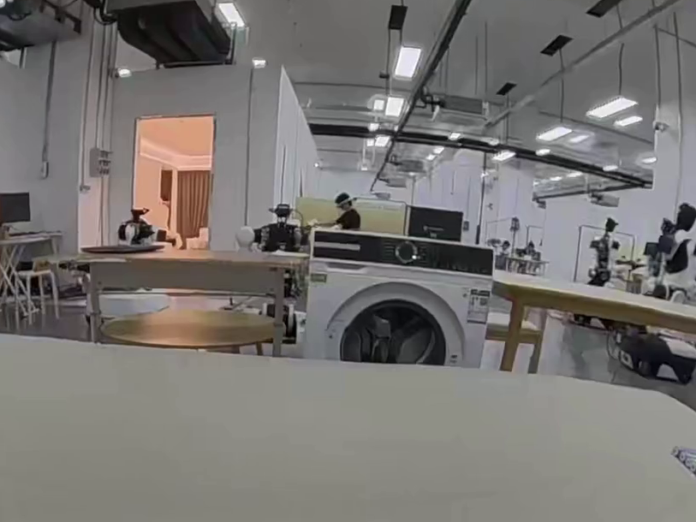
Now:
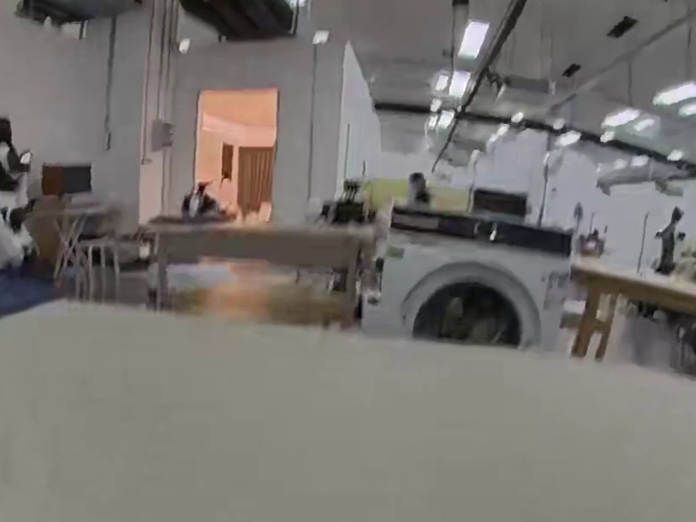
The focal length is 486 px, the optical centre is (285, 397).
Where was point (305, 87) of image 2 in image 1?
[241, 112]
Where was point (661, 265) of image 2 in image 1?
[596, 274]
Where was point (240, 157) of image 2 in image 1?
[179, 182]
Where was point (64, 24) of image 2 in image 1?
[4, 51]
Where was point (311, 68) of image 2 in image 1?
[247, 94]
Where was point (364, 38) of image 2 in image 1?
[300, 62]
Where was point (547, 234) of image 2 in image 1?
[471, 252]
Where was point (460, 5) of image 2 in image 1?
[395, 29]
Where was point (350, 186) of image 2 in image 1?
[282, 210]
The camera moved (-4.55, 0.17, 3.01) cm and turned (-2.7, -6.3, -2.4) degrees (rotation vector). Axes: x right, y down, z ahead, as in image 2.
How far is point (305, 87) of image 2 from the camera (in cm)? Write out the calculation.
Match in image 1: (241, 112)
Lens distortion: too large to triangulate
Depth ≈ 539.7 cm
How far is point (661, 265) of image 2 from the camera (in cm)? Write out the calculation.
Match in image 1: (596, 274)
Lens distortion: too large to triangulate
Depth ≈ 487.2 cm
